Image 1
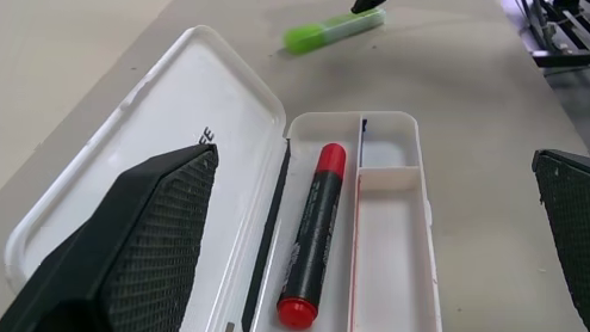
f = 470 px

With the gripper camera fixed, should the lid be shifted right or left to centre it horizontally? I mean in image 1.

right

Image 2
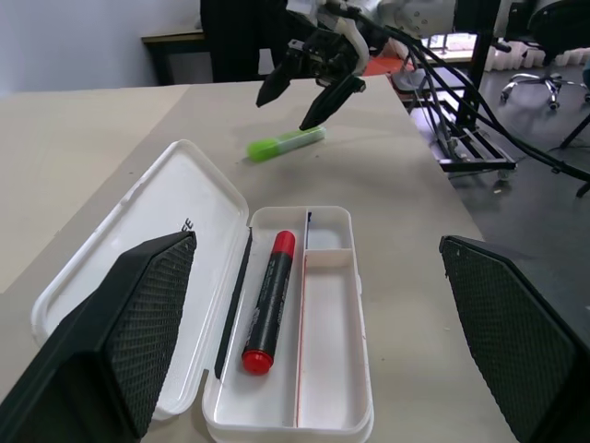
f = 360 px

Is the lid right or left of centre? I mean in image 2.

left

